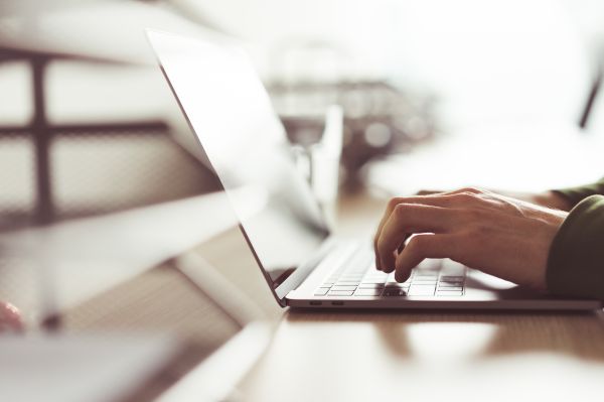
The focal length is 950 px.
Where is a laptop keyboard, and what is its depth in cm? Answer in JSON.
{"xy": [387, 283], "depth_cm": 60.6}
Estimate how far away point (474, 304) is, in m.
0.556
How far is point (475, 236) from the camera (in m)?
0.579
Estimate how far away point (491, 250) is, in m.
0.575
